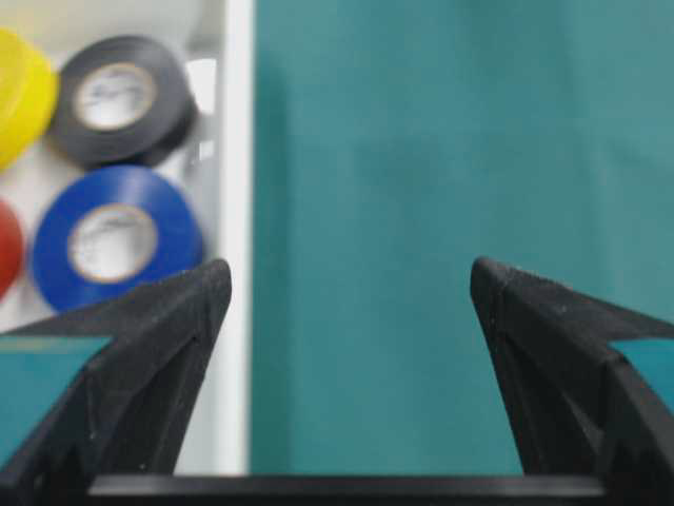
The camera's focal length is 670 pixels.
What's the camera depth reading for the point at (x=537, y=211)?
a) 31.0cm
b) 59.2cm
c) 8.5cm
d) 16.3cm
a

The point at (x=67, y=128) and the point at (x=153, y=357): which of them is farther from the lens?
a) the point at (x=67, y=128)
b) the point at (x=153, y=357)
a

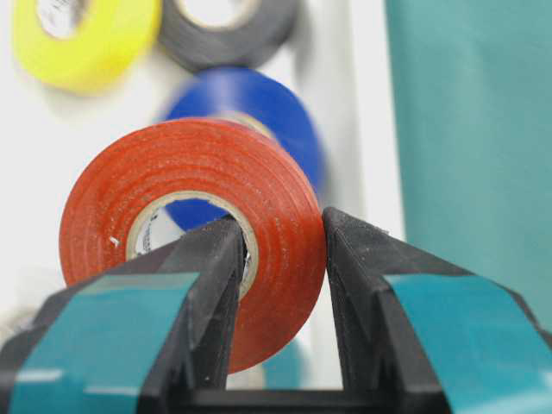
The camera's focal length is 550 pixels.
What's the camera depth reading for the point at (x=312, y=325)?
a) 17.2cm
b) 24.1cm
b

The point at (x=317, y=383) and the point at (x=177, y=147): which of them is farther from the lens?
a) the point at (x=177, y=147)
b) the point at (x=317, y=383)
b

